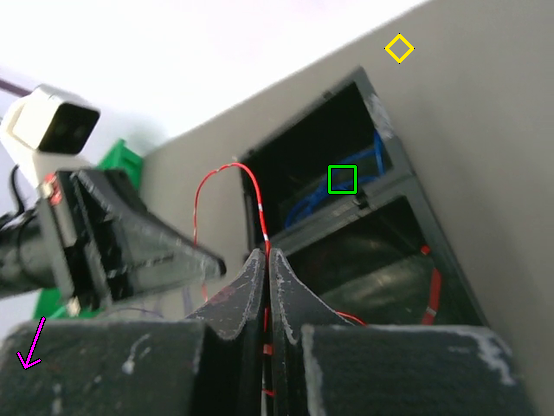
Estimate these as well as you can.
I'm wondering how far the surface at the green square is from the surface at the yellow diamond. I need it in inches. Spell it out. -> six inches
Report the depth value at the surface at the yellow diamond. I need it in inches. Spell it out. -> fourteen inches
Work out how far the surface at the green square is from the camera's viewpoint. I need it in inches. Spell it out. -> thirteen inches
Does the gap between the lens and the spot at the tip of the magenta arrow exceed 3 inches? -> no
